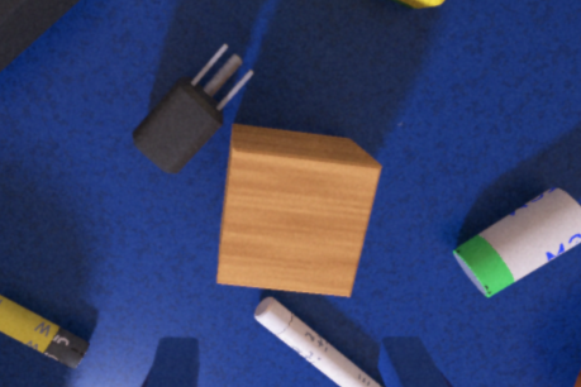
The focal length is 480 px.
The cube at [295, 210] lies roughly 71 mm from the fingertips.
From where the picture was taken, the plug at [186, 116] is about 174 mm away.
The side offset from the fingertips to the battery at [524, 240] works out to 109 mm right.
The TCP must translate sideways to align with the marker, by 31 mm right.
In image space, the end effector points at the spot at pixel [337, 19] after moving up.
